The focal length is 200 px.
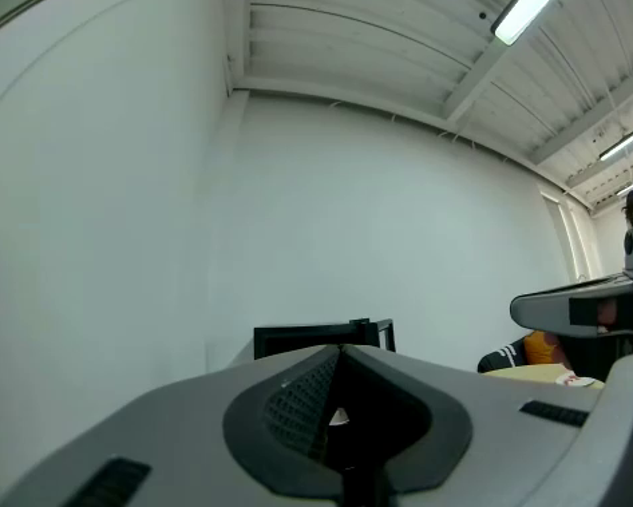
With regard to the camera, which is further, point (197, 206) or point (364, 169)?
point (364, 169)

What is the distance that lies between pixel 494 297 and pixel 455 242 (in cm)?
58.0

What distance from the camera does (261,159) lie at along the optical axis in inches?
50.56

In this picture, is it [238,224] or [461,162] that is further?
[461,162]

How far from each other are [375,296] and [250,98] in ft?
6.128

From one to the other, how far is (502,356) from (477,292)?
533mm

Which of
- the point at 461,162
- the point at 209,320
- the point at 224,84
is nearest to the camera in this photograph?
the point at 209,320

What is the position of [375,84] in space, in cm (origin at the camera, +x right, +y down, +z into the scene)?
(50.6, -155.1, 146.1)

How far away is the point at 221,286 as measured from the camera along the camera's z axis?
3.358 ft

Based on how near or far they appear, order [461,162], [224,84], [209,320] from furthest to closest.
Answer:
[461,162]
[224,84]
[209,320]

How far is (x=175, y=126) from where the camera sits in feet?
2.435

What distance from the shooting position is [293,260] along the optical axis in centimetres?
112.8

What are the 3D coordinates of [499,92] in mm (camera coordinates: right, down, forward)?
(1839, -1665, 1221)

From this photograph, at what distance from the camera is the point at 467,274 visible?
1.278 m

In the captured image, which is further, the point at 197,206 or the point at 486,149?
the point at 486,149

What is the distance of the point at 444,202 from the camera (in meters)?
1.446

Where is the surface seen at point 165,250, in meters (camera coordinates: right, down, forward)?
(-0.671, -0.008, 0.797)

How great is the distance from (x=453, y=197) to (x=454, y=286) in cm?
80.6

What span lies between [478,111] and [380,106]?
3.977ft

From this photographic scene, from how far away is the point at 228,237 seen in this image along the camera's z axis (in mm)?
1103

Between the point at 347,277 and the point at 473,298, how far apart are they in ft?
3.288

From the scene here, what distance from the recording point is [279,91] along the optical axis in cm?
144.8

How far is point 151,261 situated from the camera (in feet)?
2.286
